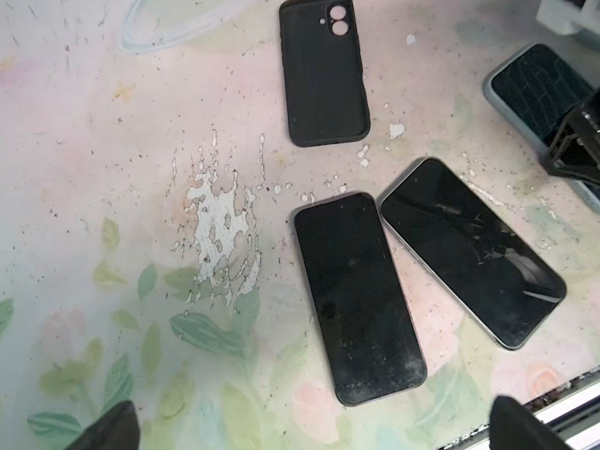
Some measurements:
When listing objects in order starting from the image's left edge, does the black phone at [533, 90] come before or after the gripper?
after
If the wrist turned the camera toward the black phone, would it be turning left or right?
right
